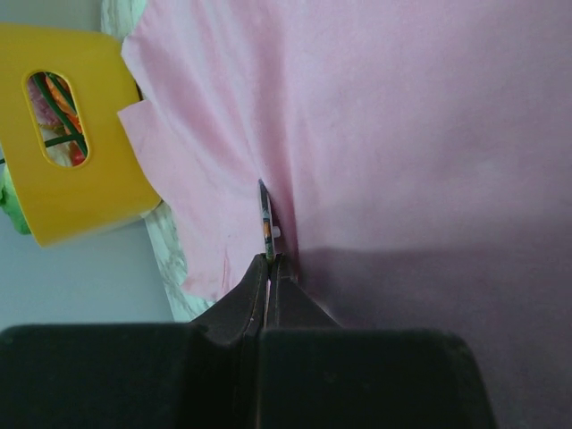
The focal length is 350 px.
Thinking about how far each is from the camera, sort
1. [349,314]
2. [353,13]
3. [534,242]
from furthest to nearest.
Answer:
[349,314] > [353,13] > [534,242]

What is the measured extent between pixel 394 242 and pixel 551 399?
0.047 m

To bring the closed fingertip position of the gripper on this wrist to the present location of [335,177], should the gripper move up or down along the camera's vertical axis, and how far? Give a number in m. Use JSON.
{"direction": "up", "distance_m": 0.032}

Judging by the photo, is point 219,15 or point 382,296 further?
point 219,15

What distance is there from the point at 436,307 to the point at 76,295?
0.607 meters

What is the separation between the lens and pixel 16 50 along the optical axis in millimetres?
286

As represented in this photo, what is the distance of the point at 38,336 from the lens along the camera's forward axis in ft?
0.109

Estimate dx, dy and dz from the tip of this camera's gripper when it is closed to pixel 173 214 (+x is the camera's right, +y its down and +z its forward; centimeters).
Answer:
(-11.2, -2.3, 21.3)

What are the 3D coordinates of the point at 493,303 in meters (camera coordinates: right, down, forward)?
(0.045, 0.019, 0.077)

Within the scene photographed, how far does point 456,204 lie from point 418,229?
0.013 meters

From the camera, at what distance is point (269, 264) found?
5.20 inches

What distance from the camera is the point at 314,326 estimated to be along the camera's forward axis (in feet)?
0.252

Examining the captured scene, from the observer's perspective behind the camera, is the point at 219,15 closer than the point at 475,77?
No

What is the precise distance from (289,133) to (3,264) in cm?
58.2

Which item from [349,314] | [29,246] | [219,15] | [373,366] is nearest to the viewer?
[373,366]

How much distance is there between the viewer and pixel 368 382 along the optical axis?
3.0 centimetres

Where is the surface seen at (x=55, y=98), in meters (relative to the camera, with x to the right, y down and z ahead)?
(-0.228, -0.118, 0.340)

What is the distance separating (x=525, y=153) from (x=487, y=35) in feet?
0.075

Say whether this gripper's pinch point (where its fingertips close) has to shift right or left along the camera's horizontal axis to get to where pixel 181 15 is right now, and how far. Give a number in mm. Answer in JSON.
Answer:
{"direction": "left", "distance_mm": 48}

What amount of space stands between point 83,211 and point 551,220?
34.2cm

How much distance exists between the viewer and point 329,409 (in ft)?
0.096

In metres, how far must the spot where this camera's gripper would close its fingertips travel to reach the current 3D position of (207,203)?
0.097

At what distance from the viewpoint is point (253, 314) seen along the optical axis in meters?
0.085

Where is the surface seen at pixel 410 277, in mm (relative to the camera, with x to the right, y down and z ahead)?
(34, 16, 96)

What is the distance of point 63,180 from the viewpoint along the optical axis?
0.296 metres

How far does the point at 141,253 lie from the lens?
1.965 feet

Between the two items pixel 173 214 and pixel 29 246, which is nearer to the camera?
pixel 173 214
